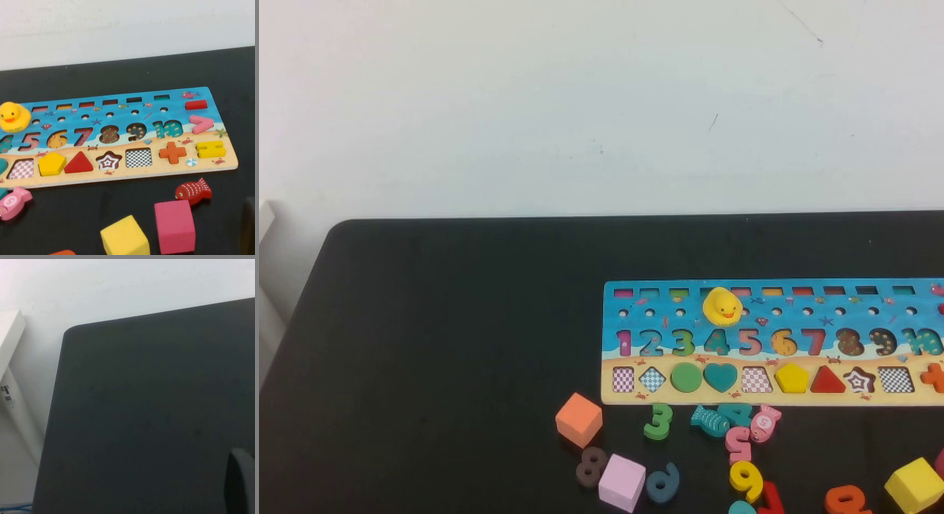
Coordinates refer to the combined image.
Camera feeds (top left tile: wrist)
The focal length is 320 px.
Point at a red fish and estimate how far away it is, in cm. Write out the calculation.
Location: (193, 191)
Opposite edges: (176, 198), (209, 186)
Apparent size = √((209 − 176)² + (198 − 186)²) = 35 px
Actual size ≈ 4.5 cm
Distance from the camera = focal length × actual size / apparent size = 320 × 4.5 / 35 = 41.1 cm
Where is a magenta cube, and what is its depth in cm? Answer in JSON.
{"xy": [175, 225], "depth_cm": 33.7}
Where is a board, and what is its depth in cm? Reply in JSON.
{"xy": [218, 160], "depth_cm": 44.8}
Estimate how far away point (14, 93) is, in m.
0.592
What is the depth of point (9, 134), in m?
0.501
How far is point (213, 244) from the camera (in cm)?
36.1
